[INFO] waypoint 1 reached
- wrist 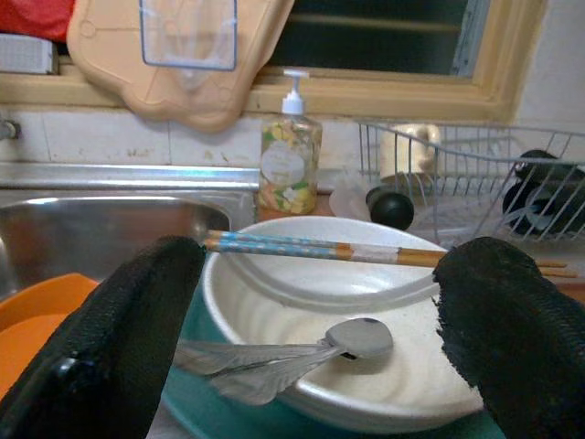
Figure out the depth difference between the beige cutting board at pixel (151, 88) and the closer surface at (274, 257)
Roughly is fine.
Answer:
About 0.29 meters.
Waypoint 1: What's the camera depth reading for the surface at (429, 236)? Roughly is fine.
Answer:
About 0.39 meters.
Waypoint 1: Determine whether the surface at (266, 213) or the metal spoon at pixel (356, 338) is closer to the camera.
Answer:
The metal spoon at pixel (356, 338).
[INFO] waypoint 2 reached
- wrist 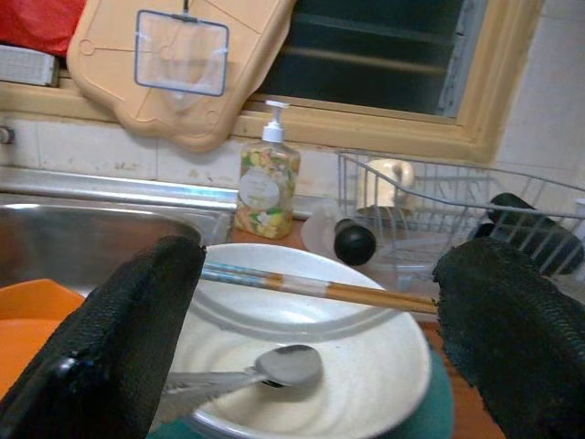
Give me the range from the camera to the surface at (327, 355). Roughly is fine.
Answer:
About 0.25 meters.
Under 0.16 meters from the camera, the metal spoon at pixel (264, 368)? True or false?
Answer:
False.
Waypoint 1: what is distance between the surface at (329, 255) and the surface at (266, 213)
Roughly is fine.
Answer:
About 0.29 meters.
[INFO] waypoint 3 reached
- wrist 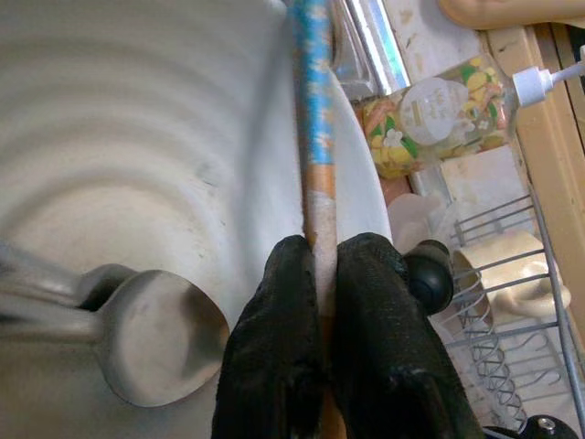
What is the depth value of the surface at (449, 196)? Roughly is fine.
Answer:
About 0.46 meters.
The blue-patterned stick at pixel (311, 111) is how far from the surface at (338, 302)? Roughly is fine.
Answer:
About 0.04 meters.
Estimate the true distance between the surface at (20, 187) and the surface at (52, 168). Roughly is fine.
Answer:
About 0.01 meters.
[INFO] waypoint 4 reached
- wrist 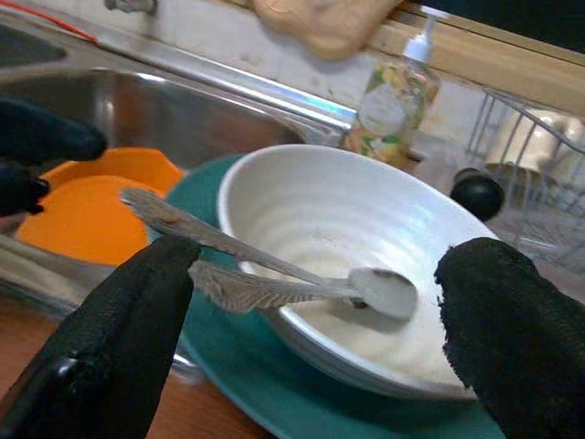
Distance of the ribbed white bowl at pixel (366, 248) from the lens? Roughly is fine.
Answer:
About 0.24 meters.
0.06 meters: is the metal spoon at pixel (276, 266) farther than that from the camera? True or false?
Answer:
True.
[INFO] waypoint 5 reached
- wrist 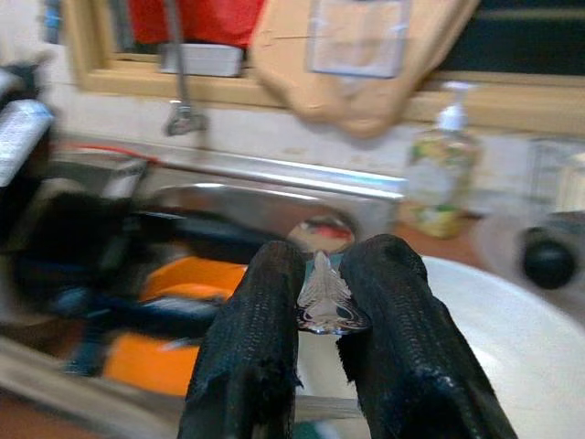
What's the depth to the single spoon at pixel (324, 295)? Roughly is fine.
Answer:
About 0.08 meters.
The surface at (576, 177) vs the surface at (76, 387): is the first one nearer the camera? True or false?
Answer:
False.
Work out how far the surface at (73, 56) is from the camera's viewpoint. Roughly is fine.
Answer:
About 0.74 meters.
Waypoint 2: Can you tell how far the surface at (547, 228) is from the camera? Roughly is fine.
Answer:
About 0.39 meters.
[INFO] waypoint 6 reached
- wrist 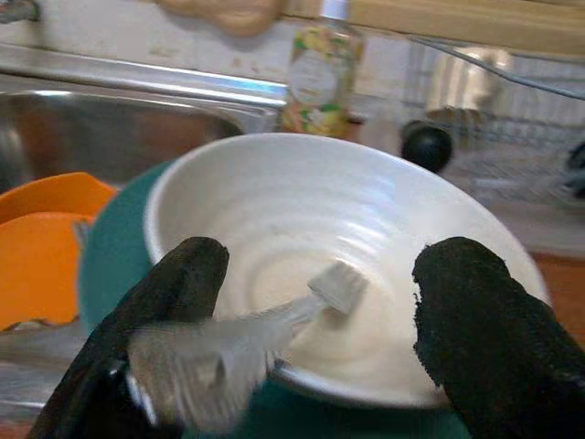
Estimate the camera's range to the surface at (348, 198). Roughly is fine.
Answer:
About 0.22 meters.
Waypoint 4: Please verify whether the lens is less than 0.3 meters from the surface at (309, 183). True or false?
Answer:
True.
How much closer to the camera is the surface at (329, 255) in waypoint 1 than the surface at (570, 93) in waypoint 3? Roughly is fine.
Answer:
0.21 meters.
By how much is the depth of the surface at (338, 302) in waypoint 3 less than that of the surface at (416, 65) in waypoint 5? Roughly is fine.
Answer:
0.43 meters.
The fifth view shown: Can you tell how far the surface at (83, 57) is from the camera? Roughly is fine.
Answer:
About 0.74 meters.
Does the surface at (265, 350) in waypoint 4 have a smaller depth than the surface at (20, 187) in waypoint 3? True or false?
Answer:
False.
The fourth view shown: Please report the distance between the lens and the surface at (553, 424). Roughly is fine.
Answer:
About 0.06 meters.
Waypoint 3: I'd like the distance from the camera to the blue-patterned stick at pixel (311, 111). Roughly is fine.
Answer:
About 0.08 meters.
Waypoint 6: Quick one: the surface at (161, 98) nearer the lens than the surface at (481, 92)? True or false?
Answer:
False.
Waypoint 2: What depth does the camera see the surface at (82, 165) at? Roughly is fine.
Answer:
About 0.60 meters.
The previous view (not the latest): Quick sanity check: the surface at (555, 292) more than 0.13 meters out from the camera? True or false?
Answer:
True.
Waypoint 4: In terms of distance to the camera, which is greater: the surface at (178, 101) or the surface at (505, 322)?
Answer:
The surface at (178, 101).
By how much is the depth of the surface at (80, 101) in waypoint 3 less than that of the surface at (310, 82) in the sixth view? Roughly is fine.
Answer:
0.29 meters.
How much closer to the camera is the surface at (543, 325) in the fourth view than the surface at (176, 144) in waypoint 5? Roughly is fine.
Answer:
0.65 meters.
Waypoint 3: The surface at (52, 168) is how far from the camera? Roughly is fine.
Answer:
About 0.12 meters.
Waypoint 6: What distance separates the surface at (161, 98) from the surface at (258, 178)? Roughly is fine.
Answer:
About 0.35 meters.
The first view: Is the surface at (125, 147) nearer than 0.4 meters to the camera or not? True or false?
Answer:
False.
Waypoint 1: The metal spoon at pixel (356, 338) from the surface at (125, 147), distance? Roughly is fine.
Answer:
About 0.50 meters.
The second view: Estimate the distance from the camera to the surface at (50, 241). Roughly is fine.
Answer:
About 0.52 meters.
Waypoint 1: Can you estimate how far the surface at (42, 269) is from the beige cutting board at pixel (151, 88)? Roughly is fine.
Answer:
About 0.30 meters.
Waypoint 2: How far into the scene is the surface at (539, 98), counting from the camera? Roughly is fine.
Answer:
About 0.61 meters.
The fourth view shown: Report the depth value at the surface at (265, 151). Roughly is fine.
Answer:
About 0.20 meters.
